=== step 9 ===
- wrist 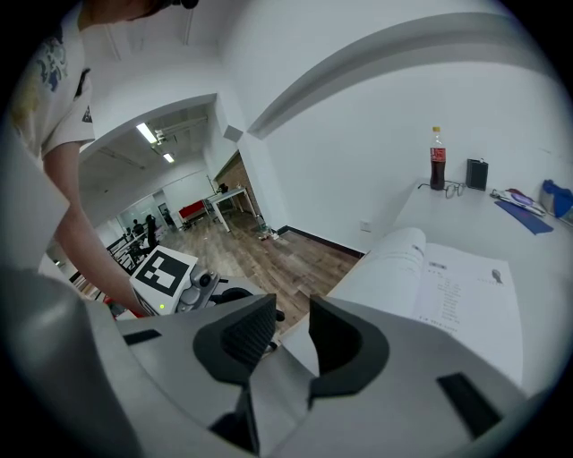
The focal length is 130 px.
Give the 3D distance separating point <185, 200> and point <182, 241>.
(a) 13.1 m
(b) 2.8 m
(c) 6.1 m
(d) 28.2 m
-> b
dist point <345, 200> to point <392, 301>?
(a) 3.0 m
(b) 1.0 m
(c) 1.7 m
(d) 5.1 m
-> b
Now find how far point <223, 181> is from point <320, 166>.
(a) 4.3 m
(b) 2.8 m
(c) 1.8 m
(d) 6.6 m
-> a
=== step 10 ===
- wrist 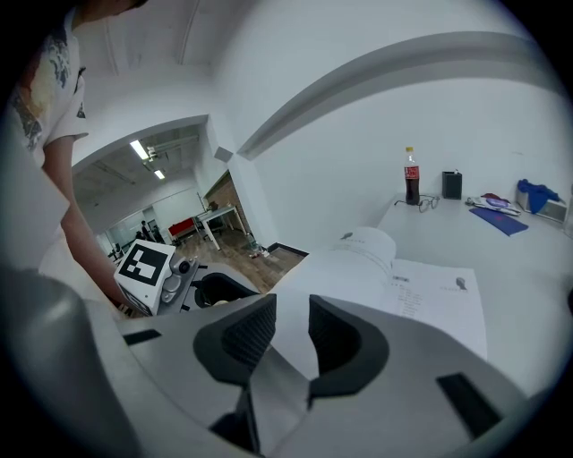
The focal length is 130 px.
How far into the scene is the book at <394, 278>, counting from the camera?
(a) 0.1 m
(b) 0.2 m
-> b
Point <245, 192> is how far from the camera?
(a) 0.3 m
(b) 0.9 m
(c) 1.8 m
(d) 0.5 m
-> c
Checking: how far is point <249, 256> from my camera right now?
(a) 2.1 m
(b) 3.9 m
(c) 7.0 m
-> a
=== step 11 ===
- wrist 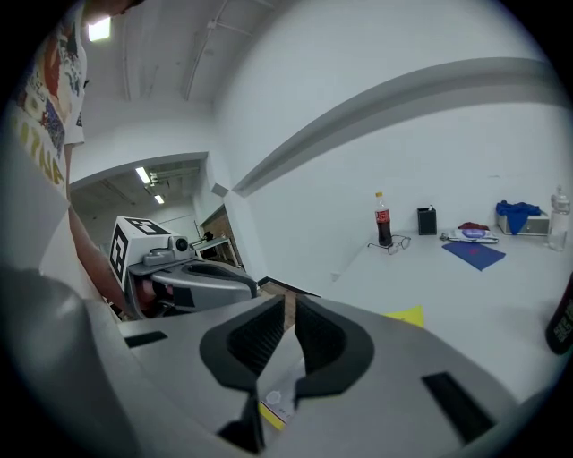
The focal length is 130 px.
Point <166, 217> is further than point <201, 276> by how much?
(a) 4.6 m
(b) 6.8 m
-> a
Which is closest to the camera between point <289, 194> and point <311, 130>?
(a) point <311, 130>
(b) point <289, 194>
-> a
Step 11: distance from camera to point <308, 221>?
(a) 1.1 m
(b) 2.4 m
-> a
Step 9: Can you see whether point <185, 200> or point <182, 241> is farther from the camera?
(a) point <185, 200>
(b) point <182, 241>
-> a
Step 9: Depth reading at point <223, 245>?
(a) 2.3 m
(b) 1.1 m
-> a
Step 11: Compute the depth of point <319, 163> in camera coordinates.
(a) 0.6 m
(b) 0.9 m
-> b
